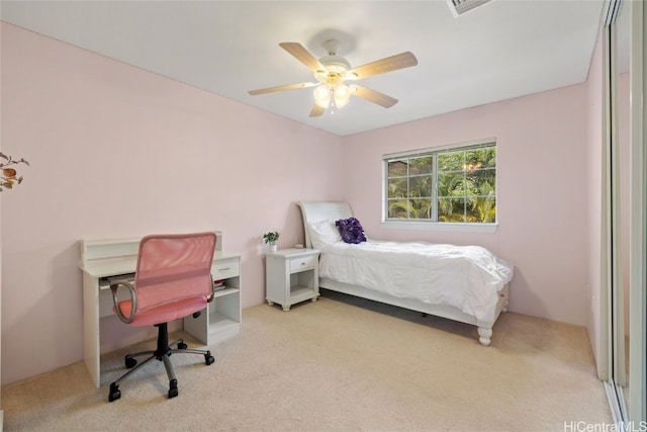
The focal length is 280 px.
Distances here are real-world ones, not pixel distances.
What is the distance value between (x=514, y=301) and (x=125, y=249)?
3947mm

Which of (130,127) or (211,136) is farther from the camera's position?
(211,136)

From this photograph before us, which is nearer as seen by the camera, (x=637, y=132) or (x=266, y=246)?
(x=637, y=132)

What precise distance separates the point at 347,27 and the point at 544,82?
2.16 meters

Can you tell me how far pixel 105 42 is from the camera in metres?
2.12

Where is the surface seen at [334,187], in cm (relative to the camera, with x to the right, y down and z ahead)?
(17, -46, 461)

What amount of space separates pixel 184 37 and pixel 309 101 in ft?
4.87

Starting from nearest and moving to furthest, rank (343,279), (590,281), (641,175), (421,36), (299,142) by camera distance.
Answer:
(641,175)
(421,36)
(590,281)
(343,279)
(299,142)

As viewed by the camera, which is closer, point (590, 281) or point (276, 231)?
point (590, 281)

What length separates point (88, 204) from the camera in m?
2.24

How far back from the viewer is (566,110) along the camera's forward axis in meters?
2.85

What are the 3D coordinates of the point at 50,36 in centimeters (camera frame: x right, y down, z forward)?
(-198, -130, 205)

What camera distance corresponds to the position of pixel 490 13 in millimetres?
1789

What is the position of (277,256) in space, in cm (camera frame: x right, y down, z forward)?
(-53, 47, 329)

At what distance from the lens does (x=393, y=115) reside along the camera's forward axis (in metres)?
3.75

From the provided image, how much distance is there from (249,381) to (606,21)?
333cm

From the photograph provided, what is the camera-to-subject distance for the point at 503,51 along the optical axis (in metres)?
2.21

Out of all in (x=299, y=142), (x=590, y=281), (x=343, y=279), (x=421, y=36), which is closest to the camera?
(x=421, y=36)

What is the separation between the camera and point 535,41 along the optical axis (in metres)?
2.09

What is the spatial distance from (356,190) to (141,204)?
9.91 ft

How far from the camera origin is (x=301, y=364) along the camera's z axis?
84.3 inches

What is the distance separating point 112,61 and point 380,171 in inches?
131

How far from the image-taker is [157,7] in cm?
175
